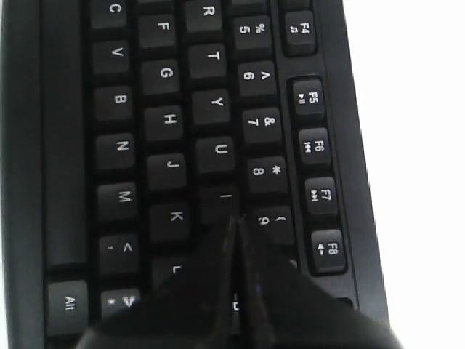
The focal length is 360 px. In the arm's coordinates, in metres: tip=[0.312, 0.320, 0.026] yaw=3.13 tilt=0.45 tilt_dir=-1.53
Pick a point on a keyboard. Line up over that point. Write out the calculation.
Keyboard: pixel (162, 118)
Spot straight below the gripper: (236, 256)
Gap right in the image ≈ -0.029 m
Gap up in the image ≈ 0.051 m
Image right, in the arm's axes = (cos(yaw), sin(yaw)) = (cos(3.13), sin(3.13)) = (-1.000, 0.012)
Image up, in the arm's axes = (-sin(yaw), cos(yaw)) = (-0.012, -1.000)
Move = gap right · image right + gap up · image up = -0.029 · (-1.000, 0.012) + 0.051 · (-0.012, -1.000) = (0.028, -0.051) m
New position = tip + move = (0.312, 0.320) + (0.028, -0.051) = (0.340, 0.269) m
Length of the move = √(0.028² + (-0.051)²) = 0.058 m
Lined up before moving (within 0.02 m)? 0.058 ≥ 0.02, so no
